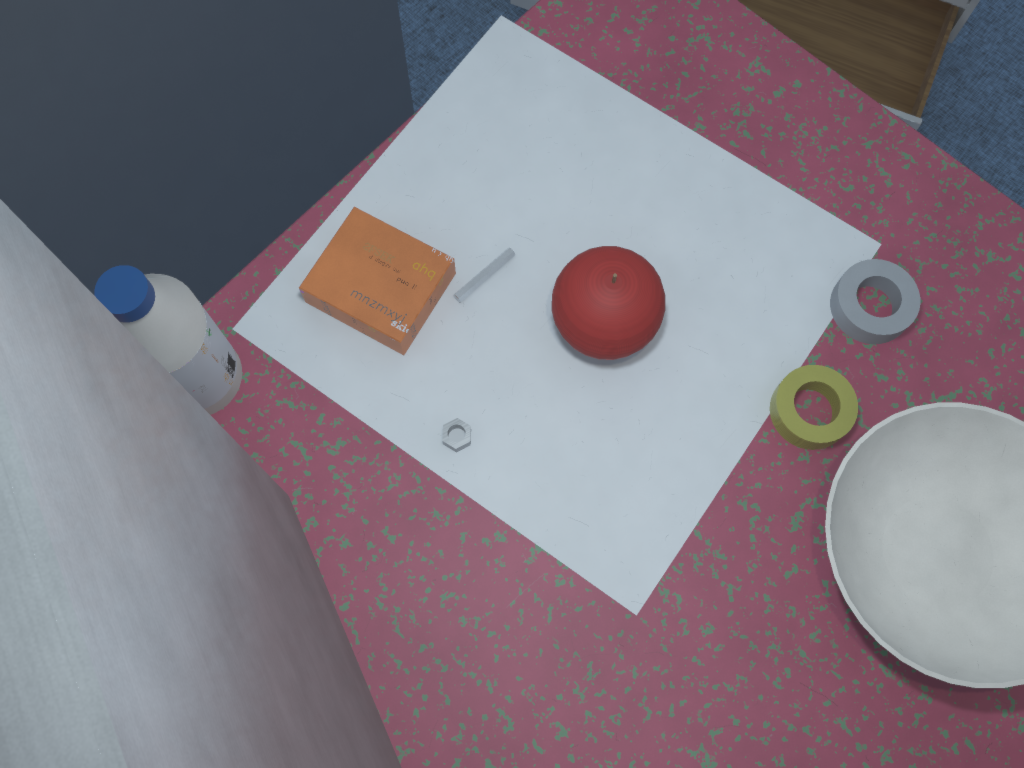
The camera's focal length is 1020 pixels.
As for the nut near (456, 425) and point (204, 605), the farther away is the nut near (456, 425).
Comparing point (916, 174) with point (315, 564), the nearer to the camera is point (315, 564).
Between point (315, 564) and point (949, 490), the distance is 431 millimetres.
